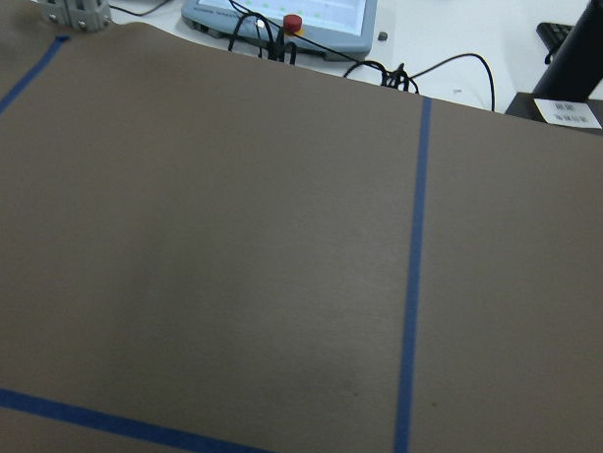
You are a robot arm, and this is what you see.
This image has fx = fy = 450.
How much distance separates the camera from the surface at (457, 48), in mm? 780 mm.
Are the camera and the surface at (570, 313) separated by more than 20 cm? Yep.
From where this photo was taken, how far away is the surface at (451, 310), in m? 0.356 m.
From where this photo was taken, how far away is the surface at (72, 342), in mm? 306 mm.
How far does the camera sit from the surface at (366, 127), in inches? 18.5 in.
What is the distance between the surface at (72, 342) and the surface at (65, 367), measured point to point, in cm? 1.7 cm.
